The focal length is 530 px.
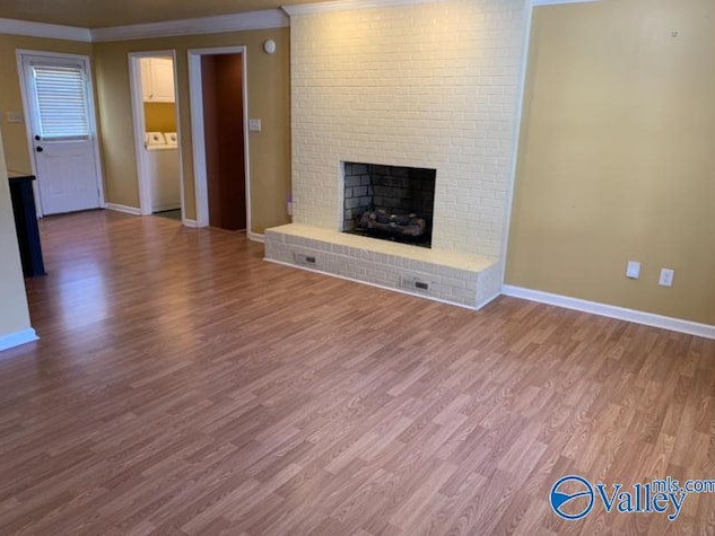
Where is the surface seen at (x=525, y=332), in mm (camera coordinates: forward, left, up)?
(3557, -1120, -429)

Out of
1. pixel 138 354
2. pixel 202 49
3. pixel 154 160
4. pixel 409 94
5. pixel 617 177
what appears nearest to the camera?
pixel 138 354

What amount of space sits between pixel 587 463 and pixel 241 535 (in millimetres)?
1425

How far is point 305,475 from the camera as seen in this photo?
82.8 inches

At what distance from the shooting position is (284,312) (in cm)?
381

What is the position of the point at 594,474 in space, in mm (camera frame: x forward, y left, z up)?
(2167, -962, -838)

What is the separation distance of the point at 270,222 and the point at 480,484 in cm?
404

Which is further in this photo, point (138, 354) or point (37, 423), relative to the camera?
point (138, 354)

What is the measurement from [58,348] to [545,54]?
369 cm

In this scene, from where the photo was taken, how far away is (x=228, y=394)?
269 centimetres

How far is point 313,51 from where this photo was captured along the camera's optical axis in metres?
4.75

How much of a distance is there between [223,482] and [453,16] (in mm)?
3519

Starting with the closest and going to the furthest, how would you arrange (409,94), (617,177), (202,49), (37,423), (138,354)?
(37,423)
(138,354)
(617,177)
(409,94)
(202,49)

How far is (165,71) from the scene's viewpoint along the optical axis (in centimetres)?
732

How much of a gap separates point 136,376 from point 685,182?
3505 millimetres

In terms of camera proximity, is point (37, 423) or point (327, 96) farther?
point (327, 96)

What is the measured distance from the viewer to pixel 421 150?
4.31 metres

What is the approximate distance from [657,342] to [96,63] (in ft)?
22.8

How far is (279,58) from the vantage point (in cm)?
511

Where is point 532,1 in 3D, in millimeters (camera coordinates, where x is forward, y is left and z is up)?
(3692, -1210, 1842)

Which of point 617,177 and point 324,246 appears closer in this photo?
point 617,177

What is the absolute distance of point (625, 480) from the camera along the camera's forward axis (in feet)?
7.02

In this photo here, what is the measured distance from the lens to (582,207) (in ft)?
12.5
